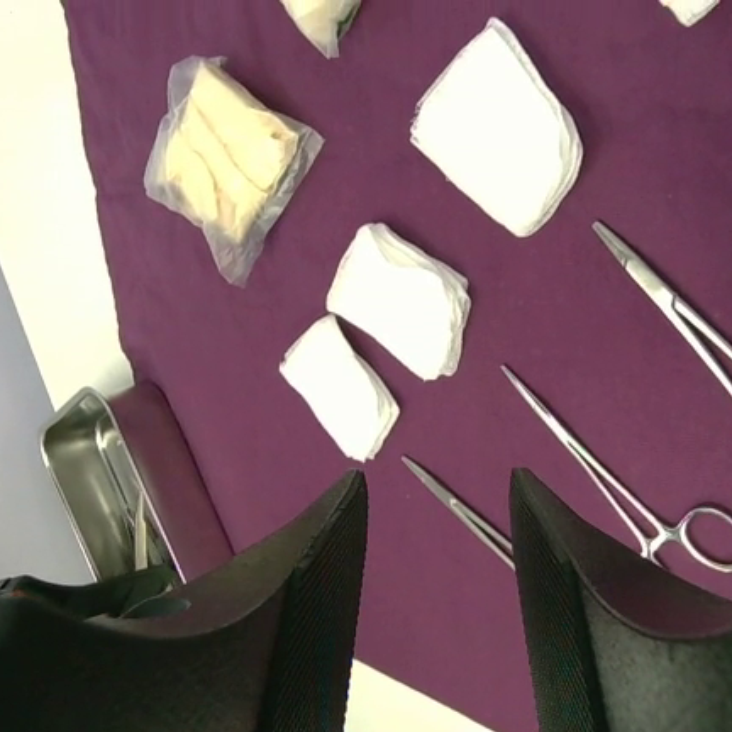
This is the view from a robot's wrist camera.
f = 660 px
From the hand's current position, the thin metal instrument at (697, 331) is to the right.
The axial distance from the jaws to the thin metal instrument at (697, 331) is 9.4 cm.
